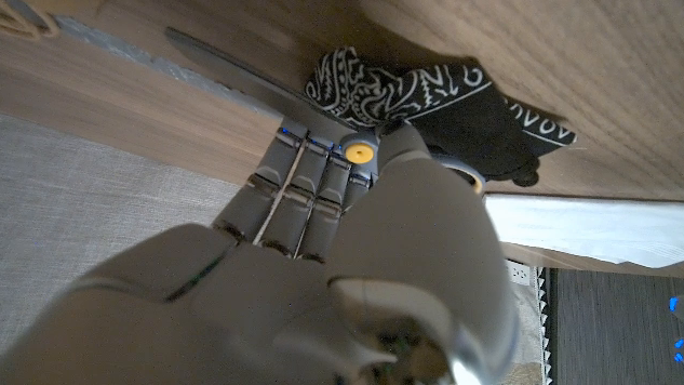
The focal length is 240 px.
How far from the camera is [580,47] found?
0.059 meters

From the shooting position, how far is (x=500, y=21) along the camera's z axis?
57 mm

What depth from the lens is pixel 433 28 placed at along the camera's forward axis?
2.44 inches

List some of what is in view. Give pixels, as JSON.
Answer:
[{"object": "grey blade", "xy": [224, 68]}, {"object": "black patterned bandana", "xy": [431, 90]}]

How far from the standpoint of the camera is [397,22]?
0.062 metres

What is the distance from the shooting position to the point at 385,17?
0.203 ft

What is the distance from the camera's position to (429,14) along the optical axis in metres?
0.059
